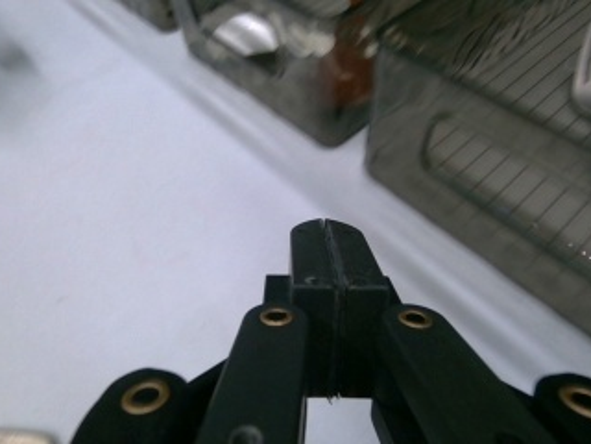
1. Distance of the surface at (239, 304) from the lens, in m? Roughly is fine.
0.18 m.
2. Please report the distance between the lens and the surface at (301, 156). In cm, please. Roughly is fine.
22 cm.
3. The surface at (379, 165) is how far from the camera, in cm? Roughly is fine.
20 cm.
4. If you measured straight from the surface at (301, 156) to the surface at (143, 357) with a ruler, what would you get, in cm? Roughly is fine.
13 cm.
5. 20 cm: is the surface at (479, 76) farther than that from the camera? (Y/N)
Y.
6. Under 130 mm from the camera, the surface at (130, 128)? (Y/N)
N.
